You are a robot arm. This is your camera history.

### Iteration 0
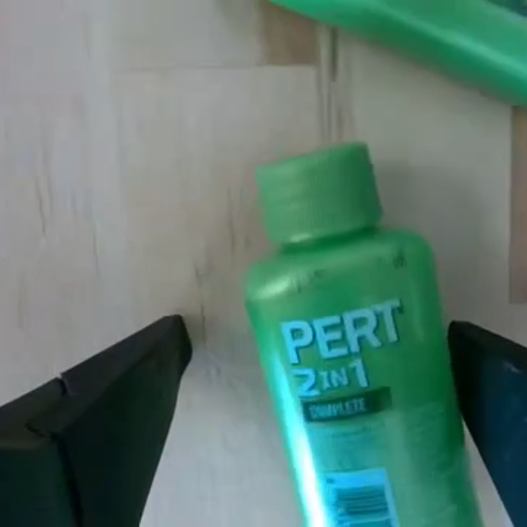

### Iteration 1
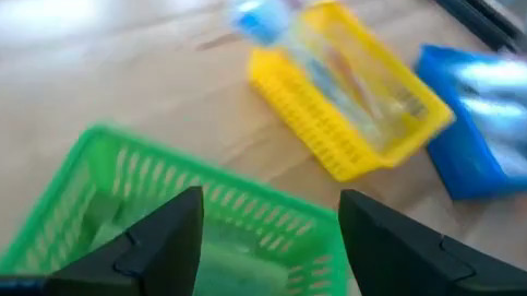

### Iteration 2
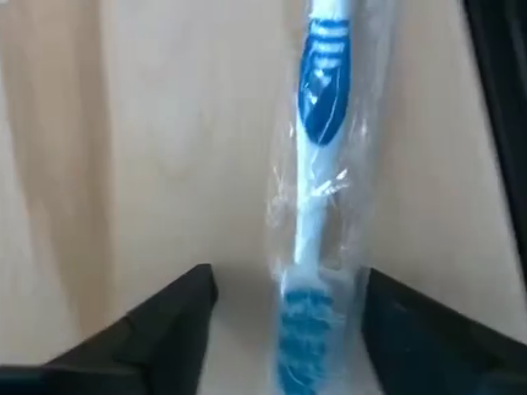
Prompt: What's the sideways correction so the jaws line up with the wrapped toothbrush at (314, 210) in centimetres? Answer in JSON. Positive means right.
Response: {"right_cm": 0.6}

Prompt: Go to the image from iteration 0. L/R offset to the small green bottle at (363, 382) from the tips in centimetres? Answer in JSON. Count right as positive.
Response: {"right_cm": 0.6}

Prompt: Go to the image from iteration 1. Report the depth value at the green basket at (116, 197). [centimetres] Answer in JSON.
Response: {"result_cm": 19.4}

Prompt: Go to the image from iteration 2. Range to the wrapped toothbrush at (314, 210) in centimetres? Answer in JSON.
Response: {"result_cm": 9.4}

